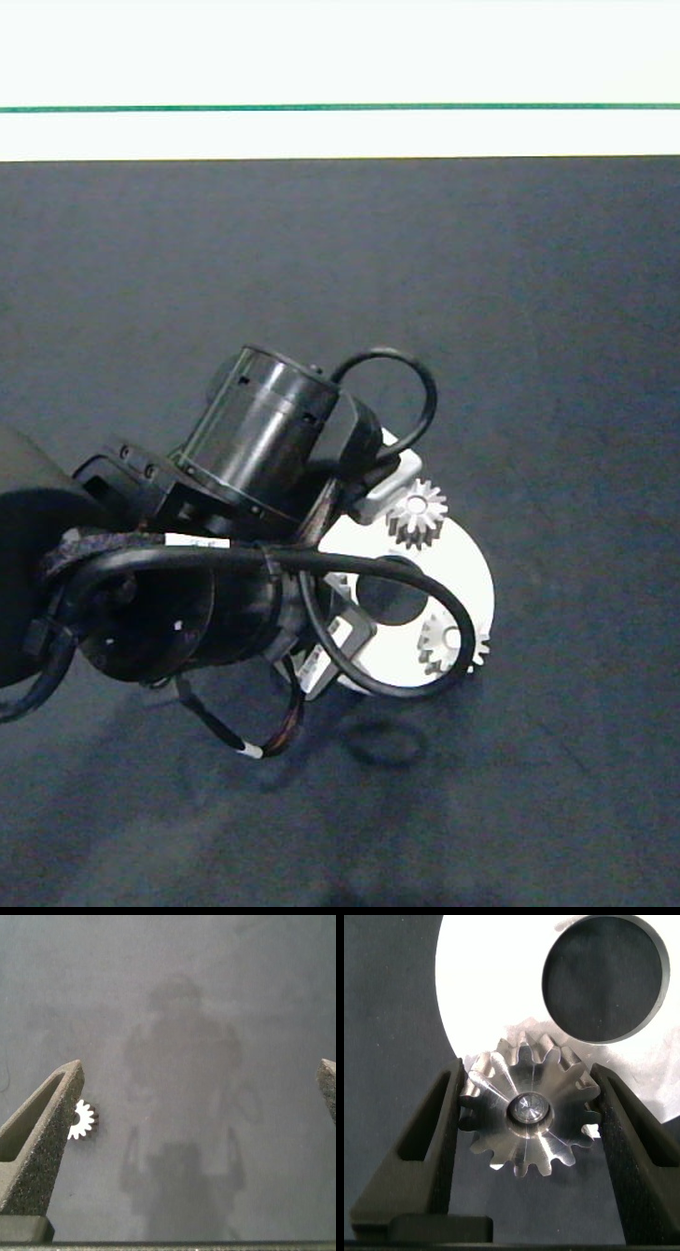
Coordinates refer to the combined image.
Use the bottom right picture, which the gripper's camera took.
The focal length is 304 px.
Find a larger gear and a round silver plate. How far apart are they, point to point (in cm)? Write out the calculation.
Larger gear: pixel (527, 1122), depth: about 10.8 cm
Round silver plate: pixel (481, 991), depth: about 12.6 cm
Difference in the image plane: about 5.5 cm
Depth difference = 12.6 - 10.8 = 1.8 cm
Straight-line distance = sqrt(difference in the image plane^2 + depth difference^2) = sqrt(5.5^2 + 1.8^2) = 5.8 cm
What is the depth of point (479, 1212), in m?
0.161
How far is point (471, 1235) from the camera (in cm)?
6.1
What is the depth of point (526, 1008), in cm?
12.7
